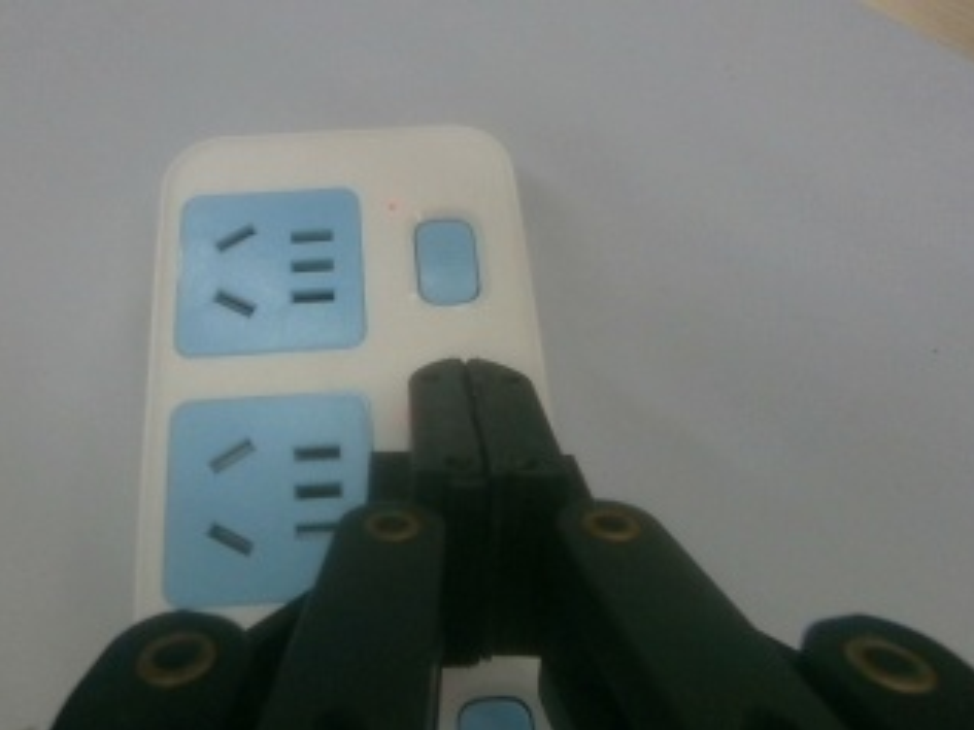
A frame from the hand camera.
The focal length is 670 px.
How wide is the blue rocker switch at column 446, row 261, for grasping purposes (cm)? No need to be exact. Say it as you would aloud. One centimetre
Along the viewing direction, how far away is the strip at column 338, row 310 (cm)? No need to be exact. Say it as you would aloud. Twelve centimetres
